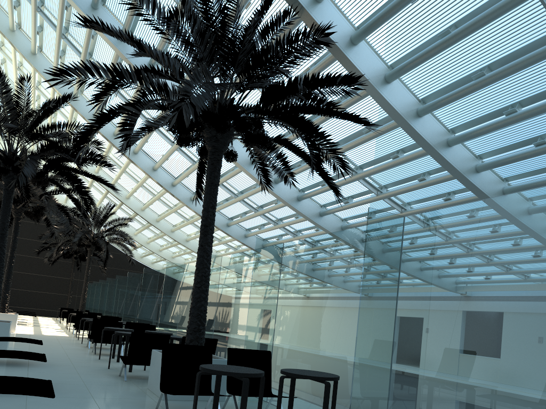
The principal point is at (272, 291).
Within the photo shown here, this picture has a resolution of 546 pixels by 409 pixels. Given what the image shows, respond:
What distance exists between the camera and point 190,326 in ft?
24.8

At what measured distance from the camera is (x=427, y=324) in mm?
4740

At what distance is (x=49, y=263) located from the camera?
3404 centimetres

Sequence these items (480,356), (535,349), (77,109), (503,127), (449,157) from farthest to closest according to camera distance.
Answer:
(77,109) > (449,157) > (503,127) > (480,356) > (535,349)

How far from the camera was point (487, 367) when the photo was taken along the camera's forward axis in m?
4.07

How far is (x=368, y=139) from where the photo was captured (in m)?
10.6

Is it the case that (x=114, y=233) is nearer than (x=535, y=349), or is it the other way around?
(x=535, y=349)

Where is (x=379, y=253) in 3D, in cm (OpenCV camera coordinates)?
(117, -41, 508)

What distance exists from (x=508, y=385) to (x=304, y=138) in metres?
4.73

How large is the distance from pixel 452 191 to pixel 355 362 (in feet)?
27.7

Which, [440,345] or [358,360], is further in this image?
[358,360]

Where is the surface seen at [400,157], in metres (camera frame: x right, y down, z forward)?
(2.96, -3.08, 10.77)

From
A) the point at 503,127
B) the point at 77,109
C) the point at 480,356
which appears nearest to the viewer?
the point at 480,356

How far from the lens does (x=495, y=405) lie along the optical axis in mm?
3955

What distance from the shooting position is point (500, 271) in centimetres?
408

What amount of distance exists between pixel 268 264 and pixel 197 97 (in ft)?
9.13

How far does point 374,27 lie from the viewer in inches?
313

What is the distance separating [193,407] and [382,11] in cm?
703

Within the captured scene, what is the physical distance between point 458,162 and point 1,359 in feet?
33.2

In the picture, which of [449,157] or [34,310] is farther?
[34,310]

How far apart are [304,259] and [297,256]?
0.22 m

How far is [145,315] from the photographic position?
15105 mm

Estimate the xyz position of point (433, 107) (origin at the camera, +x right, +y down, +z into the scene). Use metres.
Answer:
(3.06, -3.49, 8.84)
